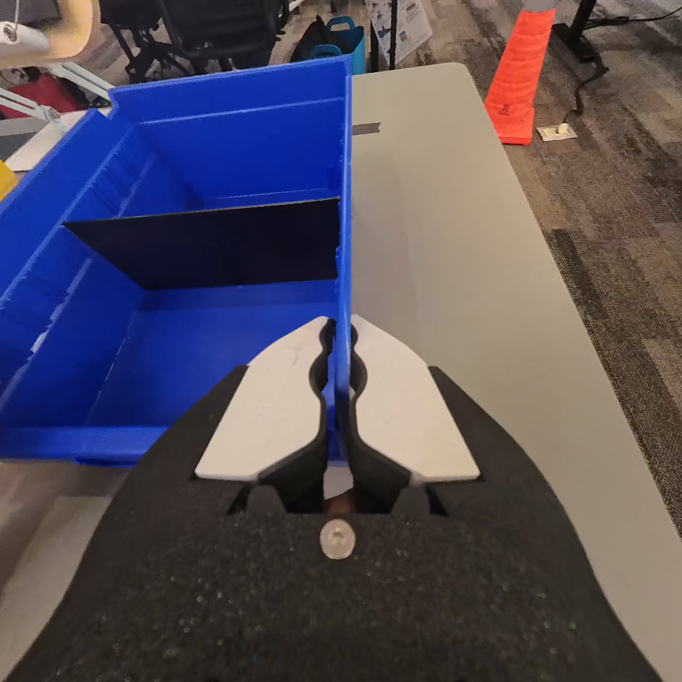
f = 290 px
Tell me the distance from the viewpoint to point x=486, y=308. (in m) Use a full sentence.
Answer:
The distance from the camera to point x=486, y=308 is 0.219 m.
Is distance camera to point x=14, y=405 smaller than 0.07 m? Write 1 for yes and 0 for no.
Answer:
0
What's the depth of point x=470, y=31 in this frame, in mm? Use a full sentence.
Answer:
Point x=470, y=31 is at a depth of 2151 mm.
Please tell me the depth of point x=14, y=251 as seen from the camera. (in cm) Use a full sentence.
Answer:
The distance between the lens and point x=14, y=251 is 17.6 cm.
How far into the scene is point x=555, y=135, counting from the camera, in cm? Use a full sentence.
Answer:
Point x=555, y=135 lies at roughly 141.8 cm from the camera.
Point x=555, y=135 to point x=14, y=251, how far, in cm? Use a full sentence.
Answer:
distance from point x=555, y=135 to point x=14, y=251 is roughly 201.8 cm
